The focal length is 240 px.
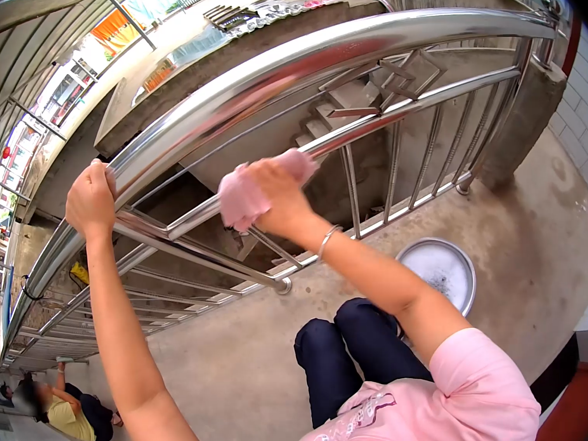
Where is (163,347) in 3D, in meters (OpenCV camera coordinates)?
(-0.772, 0.749, 1.123)

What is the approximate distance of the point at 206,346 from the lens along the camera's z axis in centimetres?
105.0

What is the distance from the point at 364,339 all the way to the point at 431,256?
1.738 ft

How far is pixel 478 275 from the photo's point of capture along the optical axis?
841 mm

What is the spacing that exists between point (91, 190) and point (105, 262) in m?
0.091

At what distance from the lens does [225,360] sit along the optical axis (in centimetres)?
98.1

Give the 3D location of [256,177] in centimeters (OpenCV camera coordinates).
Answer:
(-5.7, -6.6, 36.3)

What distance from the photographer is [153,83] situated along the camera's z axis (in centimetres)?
536.0

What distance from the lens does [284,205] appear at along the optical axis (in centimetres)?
36.3

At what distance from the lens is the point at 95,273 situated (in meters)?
0.202

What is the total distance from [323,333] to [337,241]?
0.304m

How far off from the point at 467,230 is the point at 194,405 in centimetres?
164.8

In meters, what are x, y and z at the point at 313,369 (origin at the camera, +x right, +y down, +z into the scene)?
(0.051, 0.355, 0.494)

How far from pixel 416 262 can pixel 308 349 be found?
0.608 meters

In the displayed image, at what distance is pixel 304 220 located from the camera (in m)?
0.364

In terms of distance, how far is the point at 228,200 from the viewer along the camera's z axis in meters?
0.366

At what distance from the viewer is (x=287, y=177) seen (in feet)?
1.211
